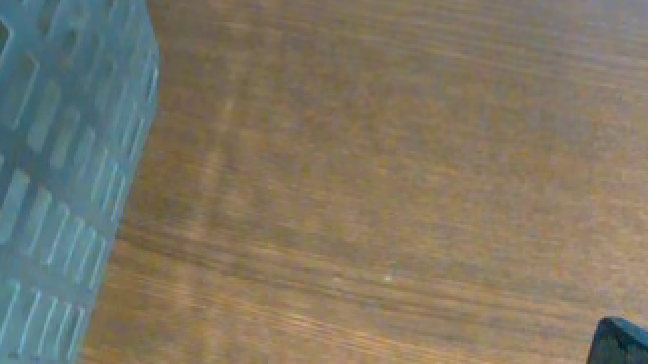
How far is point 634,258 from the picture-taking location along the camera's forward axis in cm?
38.1

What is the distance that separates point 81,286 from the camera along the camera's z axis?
346 millimetres

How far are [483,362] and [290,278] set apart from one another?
0.375 feet

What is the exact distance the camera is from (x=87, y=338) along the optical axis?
38.0 cm

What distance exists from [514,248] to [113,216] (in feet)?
0.763

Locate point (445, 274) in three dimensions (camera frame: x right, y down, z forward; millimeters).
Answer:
(68, 52, 383)

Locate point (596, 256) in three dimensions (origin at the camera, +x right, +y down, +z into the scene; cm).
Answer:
(15.1, 4.1, 38.2)

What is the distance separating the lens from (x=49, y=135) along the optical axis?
0.254 metres

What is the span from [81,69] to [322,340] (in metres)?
0.199

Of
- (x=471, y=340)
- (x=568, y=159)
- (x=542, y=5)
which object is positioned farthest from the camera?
(x=542, y=5)

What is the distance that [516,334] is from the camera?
371mm

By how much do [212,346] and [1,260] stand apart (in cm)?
16.5

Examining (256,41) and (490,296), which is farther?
(256,41)

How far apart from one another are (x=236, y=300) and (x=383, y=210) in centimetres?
10.2

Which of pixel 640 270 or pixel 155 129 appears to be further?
pixel 155 129

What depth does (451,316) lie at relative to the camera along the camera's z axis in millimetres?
376

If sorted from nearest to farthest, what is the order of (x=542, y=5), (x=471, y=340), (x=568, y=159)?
(x=471, y=340), (x=568, y=159), (x=542, y=5)

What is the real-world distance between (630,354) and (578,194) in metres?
0.323

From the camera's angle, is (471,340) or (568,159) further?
(568,159)

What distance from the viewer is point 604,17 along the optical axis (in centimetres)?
43.2

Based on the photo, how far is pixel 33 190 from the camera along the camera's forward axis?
24.9 cm

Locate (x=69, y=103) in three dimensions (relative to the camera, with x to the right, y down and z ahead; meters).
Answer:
(-0.109, -0.033, 0.270)

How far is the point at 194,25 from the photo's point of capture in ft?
1.465
